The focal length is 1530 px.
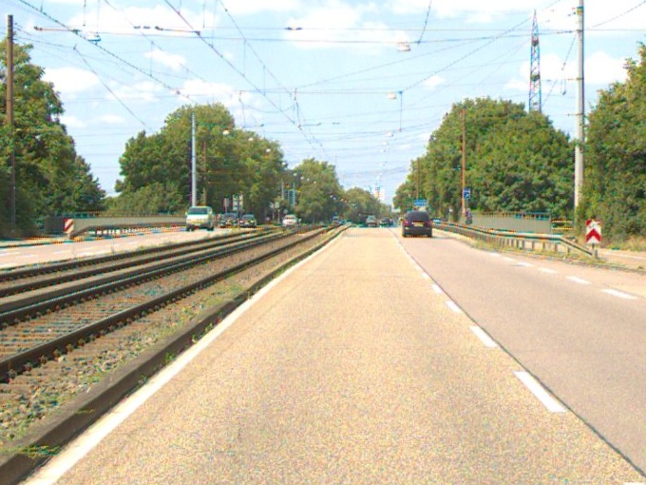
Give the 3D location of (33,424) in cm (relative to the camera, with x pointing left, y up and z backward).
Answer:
(188, -113, -1010)

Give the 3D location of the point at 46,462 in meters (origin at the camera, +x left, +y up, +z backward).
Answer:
(1.67, -1.26, -9.34)

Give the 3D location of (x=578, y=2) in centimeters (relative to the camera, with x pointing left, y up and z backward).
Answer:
(-1237, 1109, -7375)

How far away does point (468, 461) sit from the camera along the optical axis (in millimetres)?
9460

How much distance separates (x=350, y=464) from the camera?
9424 mm

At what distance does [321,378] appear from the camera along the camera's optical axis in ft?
47.1

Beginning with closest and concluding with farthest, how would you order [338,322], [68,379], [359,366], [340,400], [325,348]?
[340,400], [68,379], [359,366], [325,348], [338,322]

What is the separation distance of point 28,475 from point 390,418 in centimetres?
338

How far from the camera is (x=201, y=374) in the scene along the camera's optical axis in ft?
47.9

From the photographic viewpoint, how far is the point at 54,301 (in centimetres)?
2625

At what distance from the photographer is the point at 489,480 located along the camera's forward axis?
8.87 m

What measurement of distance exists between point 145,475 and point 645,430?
12.8 ft

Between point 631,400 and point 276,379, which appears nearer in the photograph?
point 631,400

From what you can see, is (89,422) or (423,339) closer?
(89,422)

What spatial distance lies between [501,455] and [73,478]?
2.70 metres

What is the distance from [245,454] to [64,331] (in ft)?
34.9

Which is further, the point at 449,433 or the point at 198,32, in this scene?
the point at 198,32

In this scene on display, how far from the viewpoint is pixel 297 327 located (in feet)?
67.2

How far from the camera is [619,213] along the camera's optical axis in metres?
61.6

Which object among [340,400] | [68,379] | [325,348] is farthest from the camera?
[325,348]

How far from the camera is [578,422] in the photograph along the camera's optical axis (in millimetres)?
11324

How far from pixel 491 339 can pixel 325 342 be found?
2097 mm

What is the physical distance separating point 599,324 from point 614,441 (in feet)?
36.0
